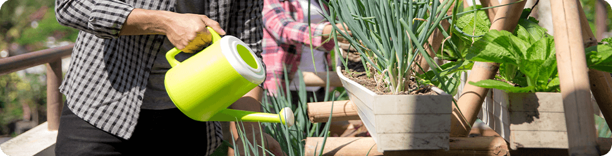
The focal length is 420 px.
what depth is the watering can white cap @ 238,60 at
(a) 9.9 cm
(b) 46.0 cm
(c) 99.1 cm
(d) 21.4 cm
c
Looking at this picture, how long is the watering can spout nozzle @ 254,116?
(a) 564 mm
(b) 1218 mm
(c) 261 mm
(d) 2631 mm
c
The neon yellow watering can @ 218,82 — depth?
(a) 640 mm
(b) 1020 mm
b
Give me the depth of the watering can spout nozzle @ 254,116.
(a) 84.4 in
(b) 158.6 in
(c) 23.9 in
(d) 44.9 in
d
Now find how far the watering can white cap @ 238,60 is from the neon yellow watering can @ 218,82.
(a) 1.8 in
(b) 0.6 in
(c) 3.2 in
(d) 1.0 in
c
